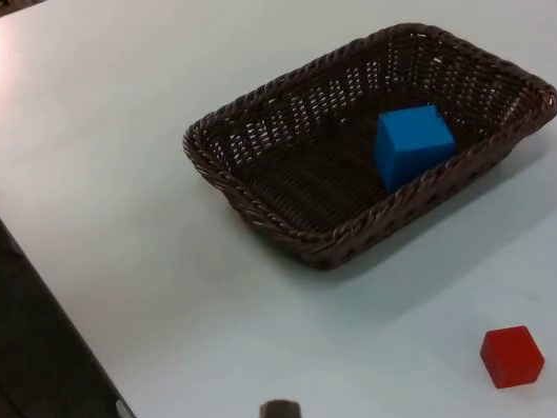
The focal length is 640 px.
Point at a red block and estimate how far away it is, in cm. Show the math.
Location: (512, 357)
Endpoints: (506, 328), (518, 386)
Span in the image = sqrt((518 - 506)^2 + (386 - 328)^2) = 59 px
Real span ≈ 4.0 cm
Distance = focal length * real span / span in the image = 640 * 4.0 / 59 = 43.4 cm
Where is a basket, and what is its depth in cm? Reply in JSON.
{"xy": [243, 194], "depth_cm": 49.4}
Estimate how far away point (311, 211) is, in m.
0.560
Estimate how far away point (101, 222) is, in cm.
58.0
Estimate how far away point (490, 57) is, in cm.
59.6
